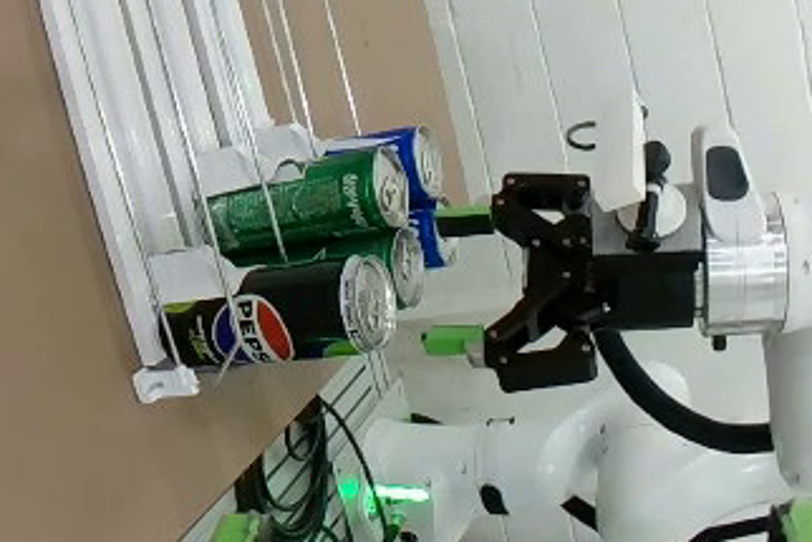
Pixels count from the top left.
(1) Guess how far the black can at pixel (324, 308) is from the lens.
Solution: 0.487 meters from the camera.
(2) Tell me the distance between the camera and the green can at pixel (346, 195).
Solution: The camera is 0.543 meters from the green can at pixel (346, 195).
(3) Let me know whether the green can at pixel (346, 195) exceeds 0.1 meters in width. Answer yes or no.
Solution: no
